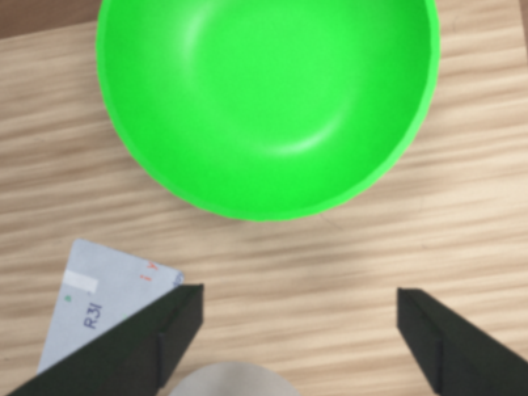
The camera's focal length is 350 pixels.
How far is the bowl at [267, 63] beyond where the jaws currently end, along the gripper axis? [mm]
~31 mm.
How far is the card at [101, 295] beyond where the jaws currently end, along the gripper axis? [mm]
~39 mm.
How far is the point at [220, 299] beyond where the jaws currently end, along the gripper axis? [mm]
~38 mm.
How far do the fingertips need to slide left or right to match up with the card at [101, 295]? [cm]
9 cm to the left.
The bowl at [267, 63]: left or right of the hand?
Left.
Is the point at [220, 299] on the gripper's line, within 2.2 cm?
No.
